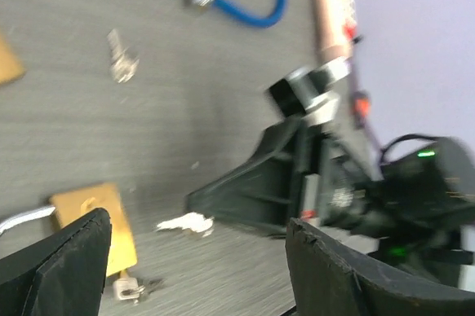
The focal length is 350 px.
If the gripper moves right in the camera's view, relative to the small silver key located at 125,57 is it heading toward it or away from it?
away from it
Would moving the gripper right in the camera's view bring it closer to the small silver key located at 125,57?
no
